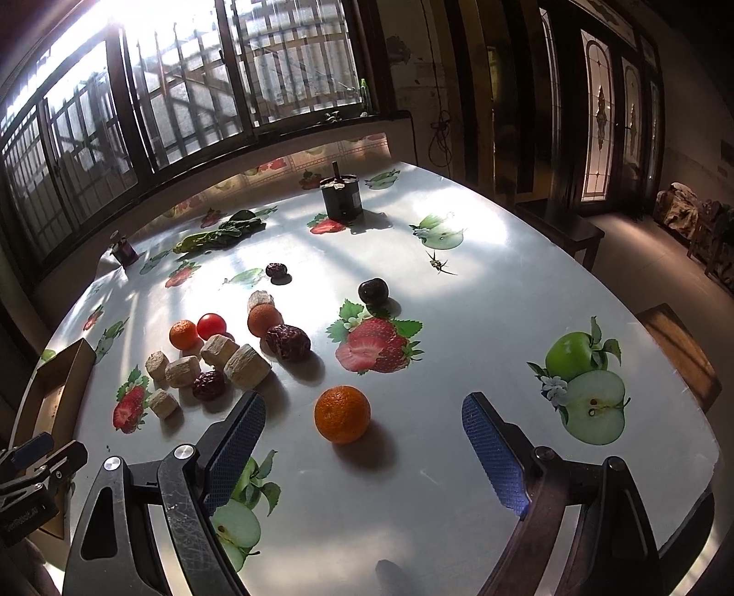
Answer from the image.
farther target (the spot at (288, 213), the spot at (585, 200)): the spot at (585, 200)
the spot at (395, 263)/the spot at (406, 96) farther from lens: the spot at (406, 96)
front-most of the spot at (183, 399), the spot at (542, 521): the spot at (542, 521)
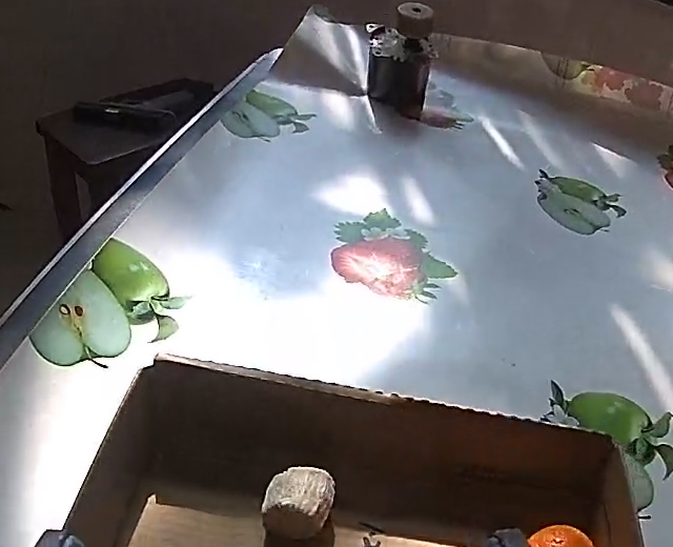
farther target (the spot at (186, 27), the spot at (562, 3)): the spot at (186, 27)
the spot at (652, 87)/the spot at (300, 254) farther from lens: the spot at (652, 87)
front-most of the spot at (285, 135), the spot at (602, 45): the spot at (285, 135)
